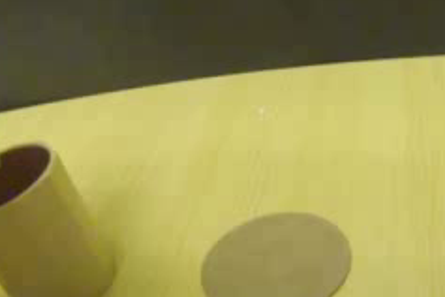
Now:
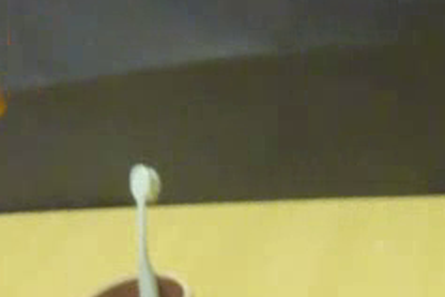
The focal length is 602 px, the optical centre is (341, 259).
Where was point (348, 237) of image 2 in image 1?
[229, 111]
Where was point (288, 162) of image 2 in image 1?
[169, 46]
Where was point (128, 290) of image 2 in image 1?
[4, 167]
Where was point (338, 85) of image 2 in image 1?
out of view
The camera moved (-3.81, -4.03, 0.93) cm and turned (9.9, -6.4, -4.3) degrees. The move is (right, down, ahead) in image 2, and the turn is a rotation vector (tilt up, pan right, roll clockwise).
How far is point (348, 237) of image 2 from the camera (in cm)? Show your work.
In image 1: (229, 111)
Lens distortion: too large to triangulate
Estimated depth ≈ 52.1 cm
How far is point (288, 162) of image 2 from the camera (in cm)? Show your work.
In image 1: (169, 46)
Lens distortion: too large to triangulate
Estimated depth ≈ 56.7 cm
